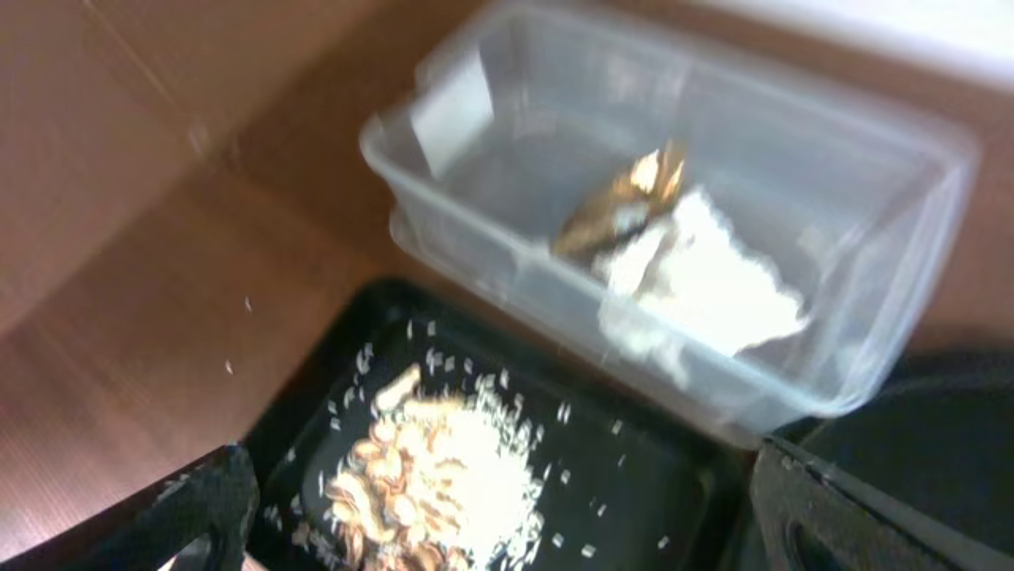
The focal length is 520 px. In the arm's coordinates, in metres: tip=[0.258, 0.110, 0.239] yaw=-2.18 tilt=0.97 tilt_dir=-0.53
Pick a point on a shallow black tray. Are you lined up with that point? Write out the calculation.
Shallow black tray: at (670, 494)
Spot straight below the gripper: (547, 544)
Gap right in the picture ≈ 0.075 m
Gap up in the picture ≈ 0.028 m
Picture right, in the arm's axes = (cos(yaw), sin(yaw)) = (cos(-2.18), sin(-2.18)) = (-0.572, -0.820)
Picture up, in the arm's axes = (-sin(yaw), cos(yaw)) = (0.820, -0.572)
Move = gap right · picture right + gap up · picture up = 0.075 · (-0.572, -0.820) + 0.028 · (0.820, -0.572) = (-0.020, -0.078) m
Target = tip + move = (0.258, 0.110) + (-0.020, -0.078) = (0.238, 0.032) m
Length of the move = √((-0.020)² + (-0.078)²) = 0.081 m
Lined up (within 0.02 m)? 0.081 ≥ 0.02, so no
